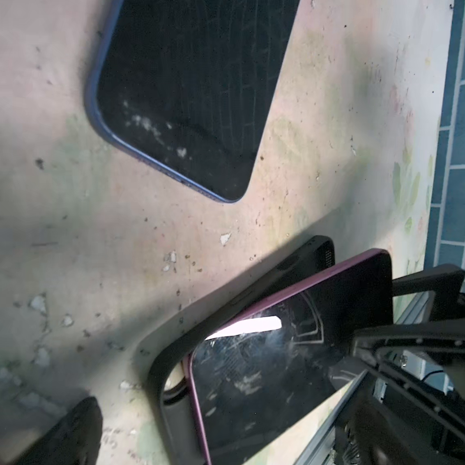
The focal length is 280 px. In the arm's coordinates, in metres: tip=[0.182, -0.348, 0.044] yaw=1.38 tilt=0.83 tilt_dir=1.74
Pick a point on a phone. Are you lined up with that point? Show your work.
Phone: pixel (180, 88)
Going straight down, the gripper lands at: (177, 373)
Error right in the image ~ 0.006 m
Error up in the image ~ 0.101 m
Image right, in the arm's axes = (cos(yaw), sin(yaw)) = (cos(1.38), sin(1.38)) = (0.190, 0.982)
Image up, in the arm's axes = (-sin(yaw), cos(yaw)) = (-0.982, 0.190)
Move = error right * image right + error up * image up = 0.006 * (0.190, 0.982) + 0.101 * (-0.982, 0.190) = (-0.098, 0.025) m
New position = tip + move = (0.182, -0.348) + (-0.098, 0.025) = (0.084, -0.323) m
Distance to move = sqrt((-0.098)**2 + 0.025**2) = 0.101 m
Lined up (within 0.02 m)? 0.101 >= 0.02, so no
